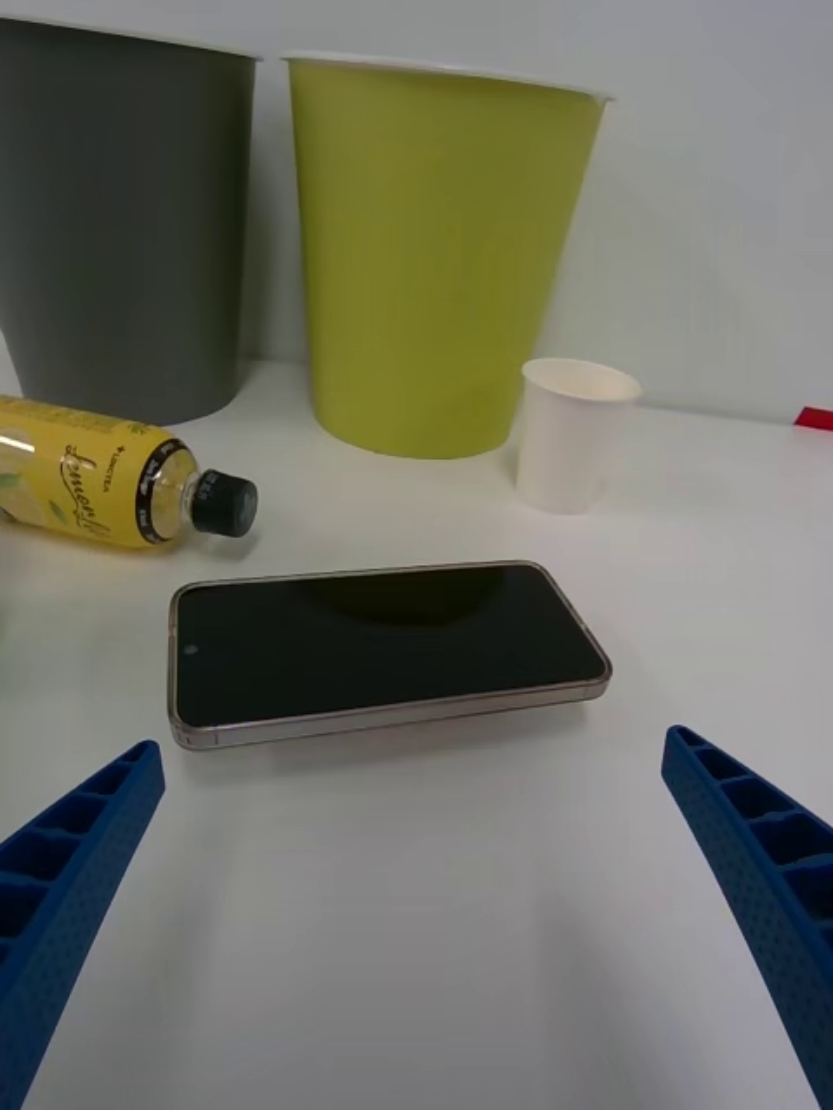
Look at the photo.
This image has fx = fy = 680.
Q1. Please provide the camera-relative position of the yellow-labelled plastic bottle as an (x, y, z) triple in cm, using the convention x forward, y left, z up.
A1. [32.0, 14.6, 3.6]

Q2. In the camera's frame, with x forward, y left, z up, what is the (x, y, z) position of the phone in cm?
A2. [24.2, 5.9, -3.7]

